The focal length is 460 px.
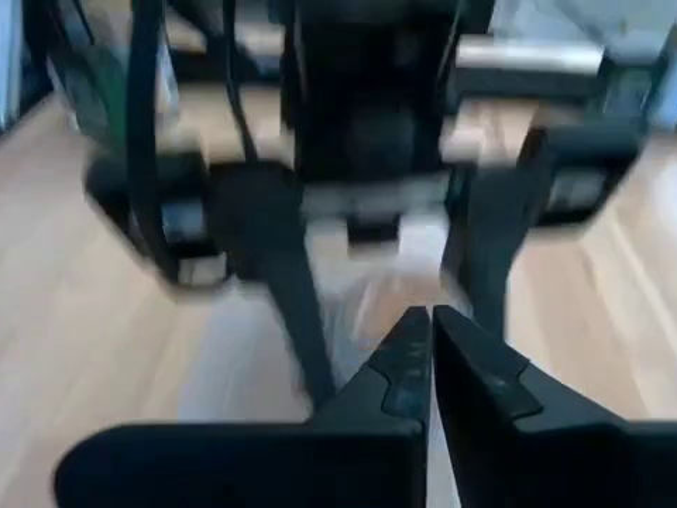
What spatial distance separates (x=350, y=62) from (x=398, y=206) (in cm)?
5.2

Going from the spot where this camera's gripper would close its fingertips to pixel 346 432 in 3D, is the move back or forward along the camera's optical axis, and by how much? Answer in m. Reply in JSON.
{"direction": "back", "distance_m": 0.073}

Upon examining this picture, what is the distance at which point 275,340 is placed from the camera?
11.35 inches

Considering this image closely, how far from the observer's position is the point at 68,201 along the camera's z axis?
391mm

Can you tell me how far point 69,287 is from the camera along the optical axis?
0.322m

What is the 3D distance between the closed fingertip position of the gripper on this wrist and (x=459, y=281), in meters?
0.041

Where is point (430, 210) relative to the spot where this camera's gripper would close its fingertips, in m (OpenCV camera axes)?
(0.014, -0.034, 0.059)

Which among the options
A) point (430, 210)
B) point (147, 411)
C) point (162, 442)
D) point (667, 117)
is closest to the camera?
point (162, 442)

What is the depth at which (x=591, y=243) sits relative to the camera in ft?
1.145

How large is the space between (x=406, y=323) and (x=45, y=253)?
338mm

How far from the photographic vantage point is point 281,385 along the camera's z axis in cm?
26.6

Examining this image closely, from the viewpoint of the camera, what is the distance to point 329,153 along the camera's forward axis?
0.155m

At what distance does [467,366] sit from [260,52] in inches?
20.49

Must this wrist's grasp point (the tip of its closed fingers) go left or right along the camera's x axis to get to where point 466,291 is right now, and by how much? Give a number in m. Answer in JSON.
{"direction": "right", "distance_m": 0.019}

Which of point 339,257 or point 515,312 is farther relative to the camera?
point 339,257

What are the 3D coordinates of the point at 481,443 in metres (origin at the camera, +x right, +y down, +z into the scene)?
(0.022, 0.030, 0.069)

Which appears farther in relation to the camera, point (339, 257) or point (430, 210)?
point (339, 257)

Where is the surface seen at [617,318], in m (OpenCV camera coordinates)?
(0.191, 0.044, 0.294)

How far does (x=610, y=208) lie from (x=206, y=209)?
0.368 meters

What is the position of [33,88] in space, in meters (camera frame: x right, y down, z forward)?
(-0.323, -0.176, 0.511)

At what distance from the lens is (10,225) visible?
370 millimetres

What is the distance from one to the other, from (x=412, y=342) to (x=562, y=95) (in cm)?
53.1

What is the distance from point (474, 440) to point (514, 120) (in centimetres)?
48.9

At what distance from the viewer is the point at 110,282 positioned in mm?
325

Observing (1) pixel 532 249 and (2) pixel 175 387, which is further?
(1) pixel 532 249

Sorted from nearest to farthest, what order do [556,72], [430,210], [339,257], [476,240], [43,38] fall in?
[476,240] → [430,210] → [339,257] → [43,38] → [556,72]

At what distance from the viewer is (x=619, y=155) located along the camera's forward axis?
0.145 metres
